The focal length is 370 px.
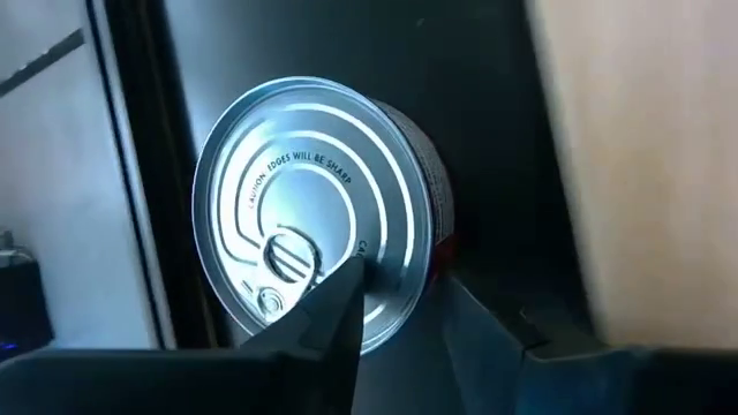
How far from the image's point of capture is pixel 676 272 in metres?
0.10

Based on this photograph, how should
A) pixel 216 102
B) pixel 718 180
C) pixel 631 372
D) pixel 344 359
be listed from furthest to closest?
pixel 216 102, pixel 718 180, pixel 344 359, pixel 631 372

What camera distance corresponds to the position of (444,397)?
0.428ft

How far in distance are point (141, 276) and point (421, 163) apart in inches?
6.14

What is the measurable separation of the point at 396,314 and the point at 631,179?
7.3 centimetres

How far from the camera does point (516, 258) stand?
114 millimetres

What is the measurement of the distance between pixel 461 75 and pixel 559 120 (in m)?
0.03

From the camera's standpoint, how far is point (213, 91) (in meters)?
0.16

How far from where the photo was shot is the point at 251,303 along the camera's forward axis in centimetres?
12.4

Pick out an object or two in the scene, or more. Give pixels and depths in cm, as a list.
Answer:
- silver tin (307, 208): 11.1 cm

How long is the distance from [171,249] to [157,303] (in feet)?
0.09

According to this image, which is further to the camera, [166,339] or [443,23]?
[166,339]

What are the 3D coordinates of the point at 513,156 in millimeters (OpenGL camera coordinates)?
(42, 16, -111)

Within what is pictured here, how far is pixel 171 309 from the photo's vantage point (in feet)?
0.58

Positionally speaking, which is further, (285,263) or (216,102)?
(216,102)

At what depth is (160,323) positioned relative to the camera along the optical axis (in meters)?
0.18

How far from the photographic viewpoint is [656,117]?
0.10 metres

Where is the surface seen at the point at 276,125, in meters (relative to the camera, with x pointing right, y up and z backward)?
(-0.029, 0.026, -0.113)
